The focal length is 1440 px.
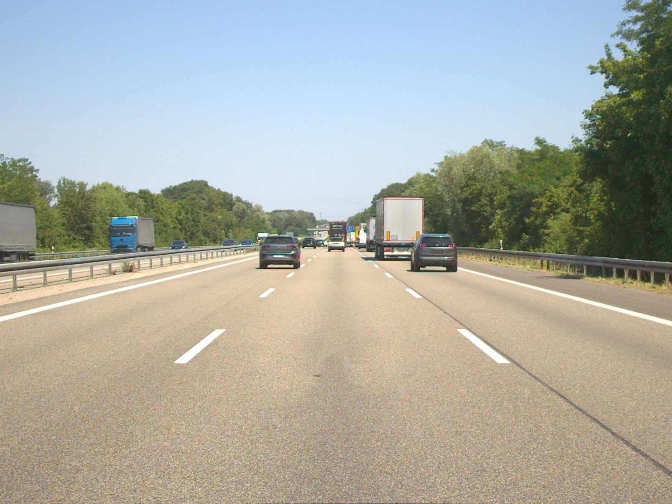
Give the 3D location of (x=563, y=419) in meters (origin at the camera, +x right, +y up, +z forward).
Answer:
(1.88, -1.38, 11.89)

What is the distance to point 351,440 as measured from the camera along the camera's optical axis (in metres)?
10.7

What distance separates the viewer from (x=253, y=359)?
1728 cm

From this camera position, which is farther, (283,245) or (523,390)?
(283,245)

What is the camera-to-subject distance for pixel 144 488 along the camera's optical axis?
853 cm

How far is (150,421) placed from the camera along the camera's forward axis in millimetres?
11666

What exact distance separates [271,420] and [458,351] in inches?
283

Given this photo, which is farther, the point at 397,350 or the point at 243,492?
the point at 397,350

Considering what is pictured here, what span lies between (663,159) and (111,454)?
157ft

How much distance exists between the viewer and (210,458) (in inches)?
387

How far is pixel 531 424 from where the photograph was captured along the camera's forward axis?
11719mm

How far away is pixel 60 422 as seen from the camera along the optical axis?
1151 centimetres

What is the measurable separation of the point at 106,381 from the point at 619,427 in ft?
18.4

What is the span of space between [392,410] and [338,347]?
660 cm

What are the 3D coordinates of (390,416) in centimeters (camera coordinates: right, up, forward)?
(45, -136, 1196)

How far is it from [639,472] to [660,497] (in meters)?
0.90

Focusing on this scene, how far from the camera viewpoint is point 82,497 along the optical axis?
8.25 meters

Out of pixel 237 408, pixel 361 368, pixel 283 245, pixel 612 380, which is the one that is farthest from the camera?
pixel 283 245

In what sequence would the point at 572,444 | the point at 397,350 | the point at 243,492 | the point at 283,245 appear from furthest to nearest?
1. the point at 283,245
2. the point at 397,350
3. the point at 572,444
4. the point at 243,492

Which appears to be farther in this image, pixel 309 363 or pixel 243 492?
pixel 309 363

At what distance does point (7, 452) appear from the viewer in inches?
392

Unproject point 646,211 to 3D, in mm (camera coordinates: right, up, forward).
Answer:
(12951, 1672, 59816)

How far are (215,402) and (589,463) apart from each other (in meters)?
4.31
